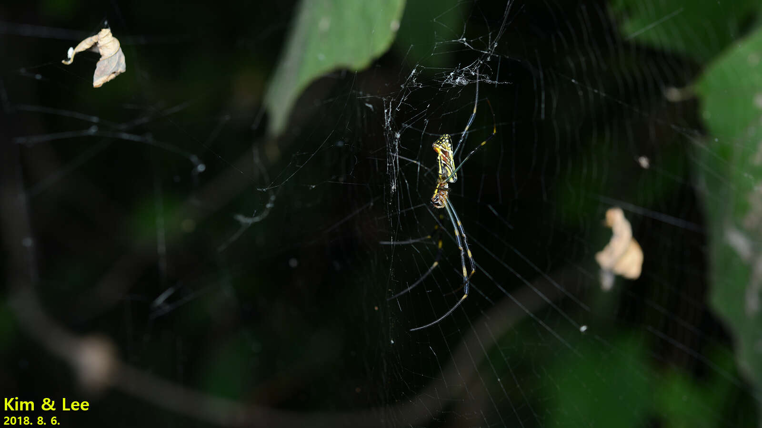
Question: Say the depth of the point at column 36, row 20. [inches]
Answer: 10 in

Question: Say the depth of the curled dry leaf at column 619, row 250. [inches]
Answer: 8 in

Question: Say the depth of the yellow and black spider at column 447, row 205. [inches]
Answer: 8 in

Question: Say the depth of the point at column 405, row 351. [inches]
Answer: 6 in

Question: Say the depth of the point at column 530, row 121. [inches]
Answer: 9 in

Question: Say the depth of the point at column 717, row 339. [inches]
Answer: 9 in

